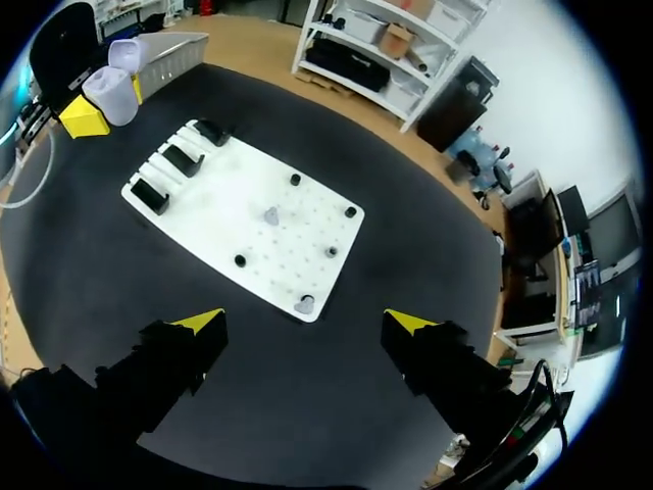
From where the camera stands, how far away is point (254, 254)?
22.7 cm

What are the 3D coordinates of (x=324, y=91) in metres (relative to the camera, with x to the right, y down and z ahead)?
(0.110, -1.298, 1.587)

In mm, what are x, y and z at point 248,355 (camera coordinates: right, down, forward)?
(-66, 122, 193)

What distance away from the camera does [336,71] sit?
151.1 centimetres

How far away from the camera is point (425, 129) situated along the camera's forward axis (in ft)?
5.329

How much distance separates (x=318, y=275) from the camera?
239mm

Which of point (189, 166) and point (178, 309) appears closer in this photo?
point (178, 309)

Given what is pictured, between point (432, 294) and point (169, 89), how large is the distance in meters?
0.601

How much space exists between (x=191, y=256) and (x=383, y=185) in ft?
0.933

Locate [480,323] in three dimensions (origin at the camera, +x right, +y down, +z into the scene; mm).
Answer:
(317, 160, 294)

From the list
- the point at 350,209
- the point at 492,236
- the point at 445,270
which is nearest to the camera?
the point at 350,209

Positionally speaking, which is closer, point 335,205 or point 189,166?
point 189,166

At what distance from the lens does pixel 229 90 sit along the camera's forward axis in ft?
1.023

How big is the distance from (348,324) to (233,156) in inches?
10.04

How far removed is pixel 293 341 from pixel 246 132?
11.36 inches

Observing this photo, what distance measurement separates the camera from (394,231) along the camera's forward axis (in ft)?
0.965

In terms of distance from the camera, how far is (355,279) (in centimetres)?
25.4

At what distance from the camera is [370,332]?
237 millimetres

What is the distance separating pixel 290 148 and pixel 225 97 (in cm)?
17.2

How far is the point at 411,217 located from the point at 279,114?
0.894 ft

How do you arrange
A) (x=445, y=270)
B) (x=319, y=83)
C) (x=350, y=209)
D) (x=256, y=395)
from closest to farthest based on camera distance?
(x=256, y=395) < (x=350, y=209) < (x=445, y=270) < (x=319, y=83)

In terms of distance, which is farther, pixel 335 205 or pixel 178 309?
pixel 335 205

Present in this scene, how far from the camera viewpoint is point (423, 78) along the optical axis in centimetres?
115.0
